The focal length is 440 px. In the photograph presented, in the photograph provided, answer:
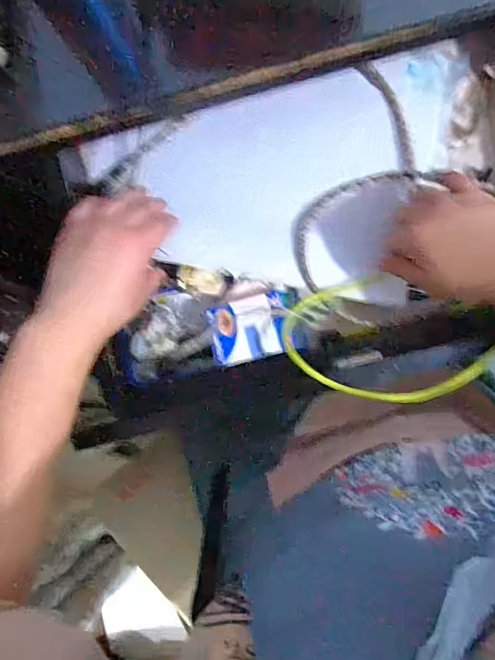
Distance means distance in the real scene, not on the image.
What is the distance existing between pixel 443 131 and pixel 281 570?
439mm

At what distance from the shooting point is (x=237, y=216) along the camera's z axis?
1.666 feet

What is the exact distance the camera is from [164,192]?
0.489 m

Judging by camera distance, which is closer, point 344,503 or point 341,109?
point 344,503

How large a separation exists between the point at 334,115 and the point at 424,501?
0.378 m

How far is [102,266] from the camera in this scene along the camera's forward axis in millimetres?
337

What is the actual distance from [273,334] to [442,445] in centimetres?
17.5

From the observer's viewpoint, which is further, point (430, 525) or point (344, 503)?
point (344, 503)

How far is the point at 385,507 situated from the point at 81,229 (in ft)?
0.972

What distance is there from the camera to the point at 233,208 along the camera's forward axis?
19.92 inches

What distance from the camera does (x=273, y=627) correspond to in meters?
0.212

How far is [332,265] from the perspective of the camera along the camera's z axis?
445mm

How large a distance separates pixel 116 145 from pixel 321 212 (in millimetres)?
229

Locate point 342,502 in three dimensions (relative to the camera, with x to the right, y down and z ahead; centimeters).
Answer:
(6.0, 10.9, 27.8)

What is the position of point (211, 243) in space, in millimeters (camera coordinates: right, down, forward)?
(-41, -99, 510)

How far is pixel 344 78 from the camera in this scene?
0.442 metres

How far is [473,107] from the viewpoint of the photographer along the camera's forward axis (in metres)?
0.455

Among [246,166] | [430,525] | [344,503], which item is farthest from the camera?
[246,166]

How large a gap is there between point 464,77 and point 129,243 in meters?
0.382

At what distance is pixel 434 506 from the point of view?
26.1cm

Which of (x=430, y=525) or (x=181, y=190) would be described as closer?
(x=430, y=525)

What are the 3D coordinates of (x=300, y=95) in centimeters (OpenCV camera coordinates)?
(5.6, -24.4, 46.1)

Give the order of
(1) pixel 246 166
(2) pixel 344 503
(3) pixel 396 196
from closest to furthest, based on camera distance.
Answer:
(2) pixel 344 503
(3) pixel 396 196
(1) pixel 246 166
